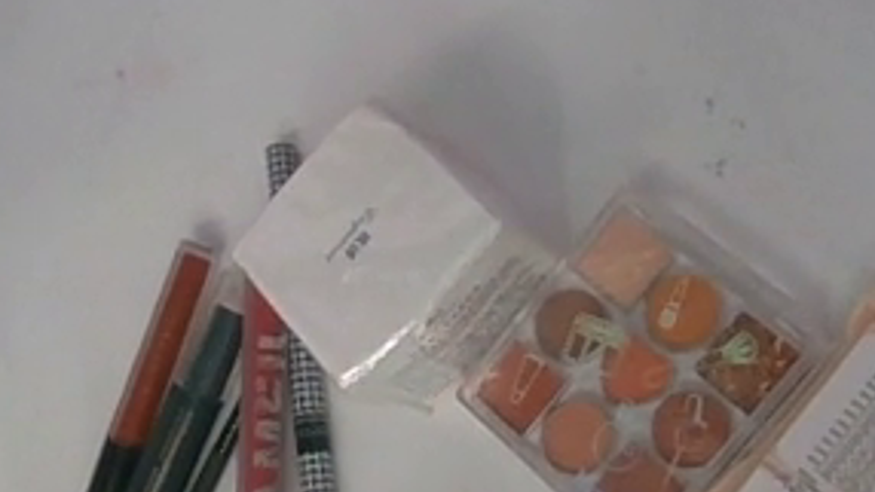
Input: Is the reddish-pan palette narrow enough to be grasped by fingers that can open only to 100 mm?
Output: yes
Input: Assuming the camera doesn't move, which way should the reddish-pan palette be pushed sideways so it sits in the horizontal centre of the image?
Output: left
